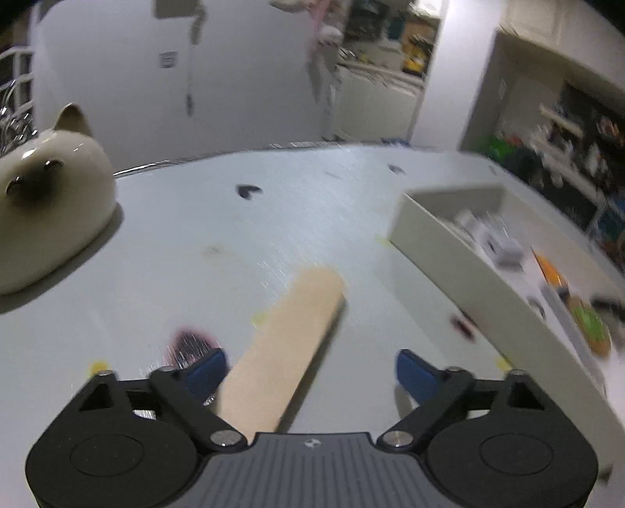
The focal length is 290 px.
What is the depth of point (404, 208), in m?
0.247
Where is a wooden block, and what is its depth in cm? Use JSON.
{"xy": [257, 392], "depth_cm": 14.1}
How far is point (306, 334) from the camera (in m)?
0.170
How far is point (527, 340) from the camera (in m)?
0.173
